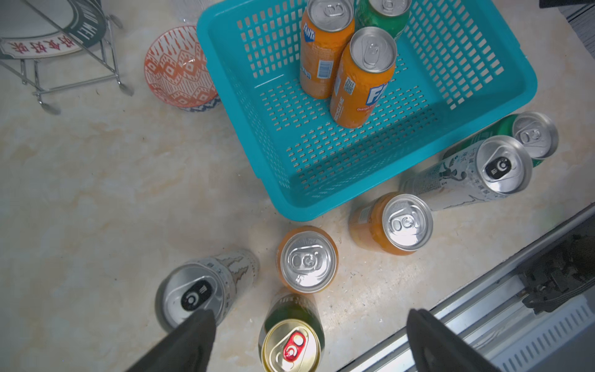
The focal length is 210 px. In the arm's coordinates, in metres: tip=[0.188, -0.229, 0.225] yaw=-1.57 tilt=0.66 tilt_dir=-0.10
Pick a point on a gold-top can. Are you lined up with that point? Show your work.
Gold-top can: at (292, 336)
Spot straight below the gripper: (297, 275)
Gap right in the image ≈ -0.004 m
Gap up in the image ≈ -0.047 m
Image right, in the arm's axes = (cos(yaw), sin(yaw)) = (cos(-1.57), sin(-1.57)) = (0.001, -1.000)
Image up, in the arm's axes = (-sin(yaw), cos(yaw)) = (1.000, 0.001)
Move = gap right × image right + gap up × image up = -0.004 × (0.001, -1.000) + (-0.047) × (1.000, 0.001) = (-0.047, 0.004) m
New position = tip + move = (0.188, -0.229) + (-0.047, 0.004) = (0.141, -0.225) m
Length of the move = √((-0.047)² + 0.004²) = 0.047 m
Lined up (within 0.02 m)? 0.047 ≥ 0.02, so no
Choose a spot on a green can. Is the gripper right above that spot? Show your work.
Green can: at (385, 14)
Spot straight below the gripper: (297, 275)
Gap right in the image ≈ 0.102 m
Gap up in the image ≈ 0.269 m
Image right, in the arm's axes = (cos(yaw), sin(yaw)) = (cos(-1.57), sin(-1.57)) = (0.001, -1.000)
Image up, in the arm's axes = (-sin(yaw), cos(yaw)) = (1.000, 0.001)
Move = gap right × image right + gap up × image up = 0.102 × (0.001, -1.000) + 0.269 × (1.000, 0.001) = (0.269, -0.102) m
New position = tip + move = (0.188, -0.229) + (0.269, -0.102) = (0.457, -0.331) m
Length of the move = √(0.269² + (-0.102)²) = 0.288 m
Lined up (within 0.02 m)? 0.288 ≥ 0.02, so no
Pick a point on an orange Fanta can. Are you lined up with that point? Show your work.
Orange Fanta can: at (366, 66)
Spot straight below the gripper: (297, 275)
Gap right in the image ≈ 0.077 m
Gap up in the image ≈ 0.206 m
Image right, in the arm's axes = (cos(yaw), sin(yaw)) = (cos(-1.57), sin(-1.57)) = (0.001, -1.000)
Image up, in the arm's axes = (-sin(yaw), cos(yaw)) = (1.000, 0.001)
Move = gap right × image right + gap up × image up = 0.077 × (0.001, -1.000) + 0.206 × (1.000, 0.001) = (0.206, -0.077) m
New position = tip + move = (0.188, -0.229) + (0.206, -0.077) = (0.394, -0.306) m
Length of the move = √(0.206² + (-0.077)²) = 0.220 m
Lined up (within 0.02 m)? 0.220 ≥ 0.02, so no
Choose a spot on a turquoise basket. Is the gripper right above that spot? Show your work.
Turquoise basket: at (463, 79)
Spot straight below the gripper: (297, 275)
Gap right in the image ≈ 0.249 m
Gap up in the image ≈ 0.247 m
Image right, in the arm's axes = (cos(yaw), sin(yaw)) = (cos(-1.57), sin(-1.57)) = (0.001, -1.000)
Image up, in the arm's axes = (-sin(yaw), cos(yaw)) = (1.000, 0.001)
Move = gap right × image right + gap up × image up = 0.249 × (0.001, -1.000) + 0.247 × (1.000, 0.001) = (0.247, -0.249) m
New position = tip + move = (0.188, -0.229) + (0.247, -0.249) = (0.435, -0.478) m
Length of the move = √(0.247² + (-0.249)²) = 0.351 m
Lined up (within 0.02 m)? 0.351 ≥ 0.02, so no
